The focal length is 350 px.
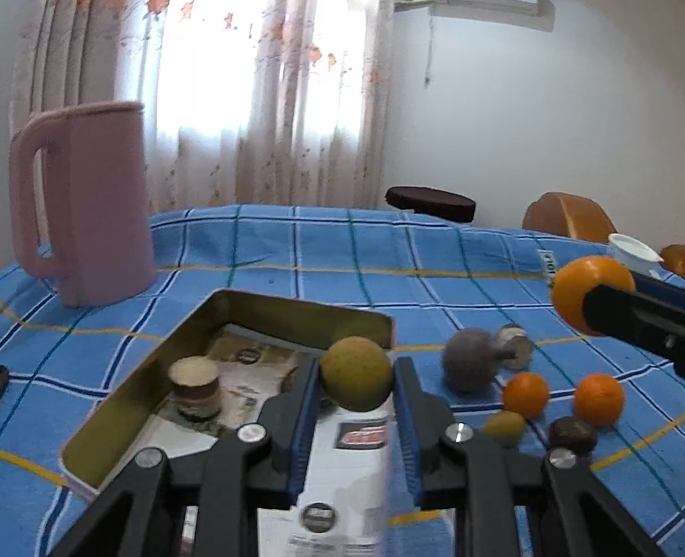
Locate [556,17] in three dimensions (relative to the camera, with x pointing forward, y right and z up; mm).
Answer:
(1653, 1582, 1980)

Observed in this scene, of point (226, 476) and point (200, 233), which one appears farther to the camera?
point (200, 233)

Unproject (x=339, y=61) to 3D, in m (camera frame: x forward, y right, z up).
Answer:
(1.741, -0.031, 1.271)

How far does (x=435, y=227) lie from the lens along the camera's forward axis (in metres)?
0.48

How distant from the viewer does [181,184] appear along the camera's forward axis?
3.630 feet

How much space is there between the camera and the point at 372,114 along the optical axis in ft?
7.38

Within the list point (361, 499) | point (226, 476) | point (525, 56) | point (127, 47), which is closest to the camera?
point (226, 476)

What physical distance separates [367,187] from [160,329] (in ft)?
7.49

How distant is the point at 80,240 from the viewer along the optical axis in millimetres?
278

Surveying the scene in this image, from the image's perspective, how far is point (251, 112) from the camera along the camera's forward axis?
1.29 meters

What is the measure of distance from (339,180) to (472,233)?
5.783 ft

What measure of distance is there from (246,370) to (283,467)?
7.55 inches

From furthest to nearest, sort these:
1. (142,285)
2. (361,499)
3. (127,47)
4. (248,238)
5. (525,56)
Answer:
(525,56)
(127,47)
(248,238)
(142,285)
(361,499)

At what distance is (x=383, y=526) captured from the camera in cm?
14.1

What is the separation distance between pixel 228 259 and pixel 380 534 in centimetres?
36.3

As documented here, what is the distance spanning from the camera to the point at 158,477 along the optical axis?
0.06m

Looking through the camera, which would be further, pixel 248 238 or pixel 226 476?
pixel 248 238

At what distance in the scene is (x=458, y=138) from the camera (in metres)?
2.35

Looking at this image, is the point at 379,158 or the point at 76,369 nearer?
the point at 76,369

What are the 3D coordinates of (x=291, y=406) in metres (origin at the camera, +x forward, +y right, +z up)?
(0.091, -0.014, -0.035)

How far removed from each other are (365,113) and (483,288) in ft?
6.77

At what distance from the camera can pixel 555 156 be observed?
6.803 ft

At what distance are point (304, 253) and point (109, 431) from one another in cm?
32.9
